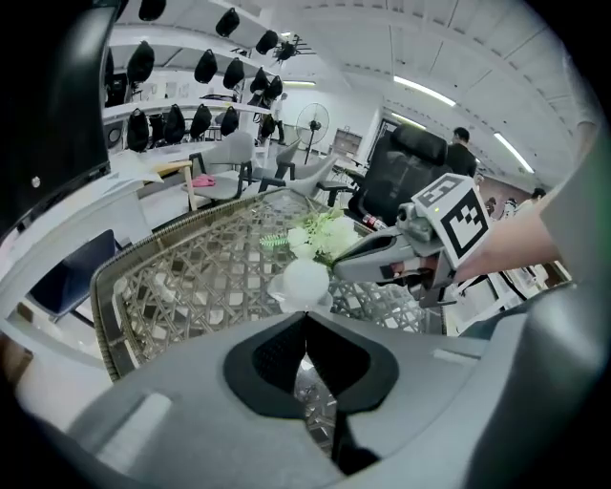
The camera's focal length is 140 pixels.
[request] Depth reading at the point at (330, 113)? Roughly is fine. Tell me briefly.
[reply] Maybe 3659 millimetres.
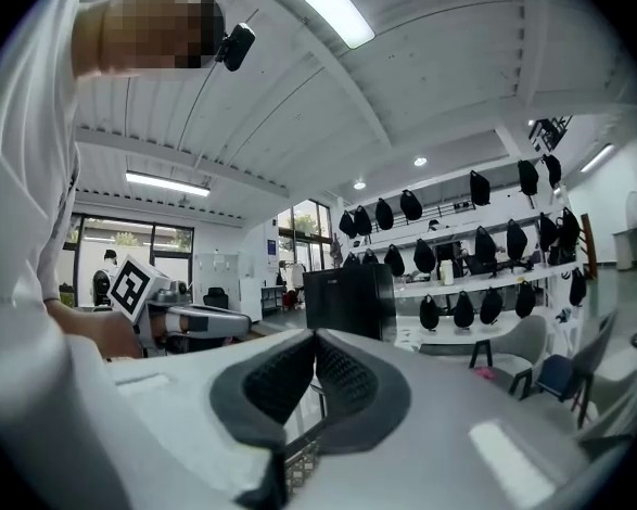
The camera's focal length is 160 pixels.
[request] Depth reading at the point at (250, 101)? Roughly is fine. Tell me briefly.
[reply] Maybe 1142 millimetres.
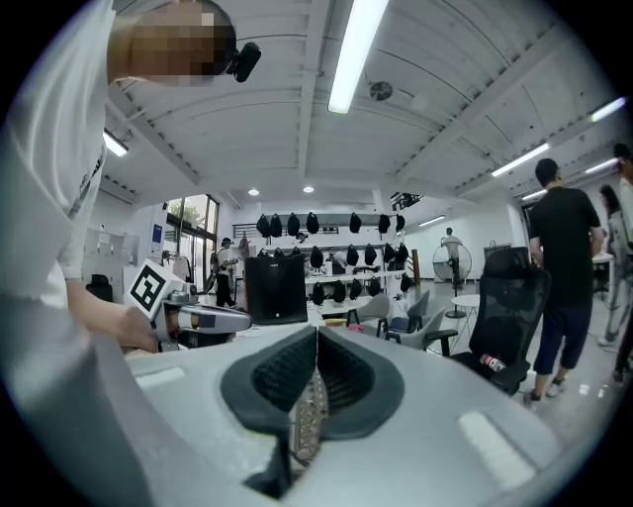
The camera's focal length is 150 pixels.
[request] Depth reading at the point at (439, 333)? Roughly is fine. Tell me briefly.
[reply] Maybe 756 millimetres.
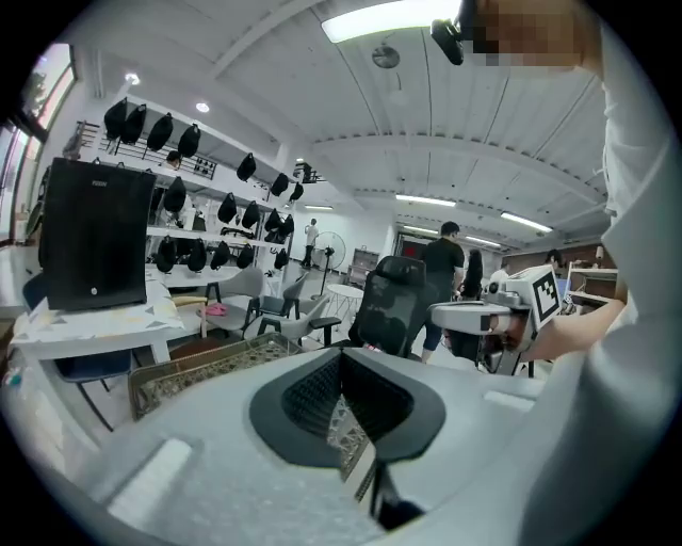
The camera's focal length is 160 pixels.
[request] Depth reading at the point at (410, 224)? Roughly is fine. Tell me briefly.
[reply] Maybe 4984 millimetres.
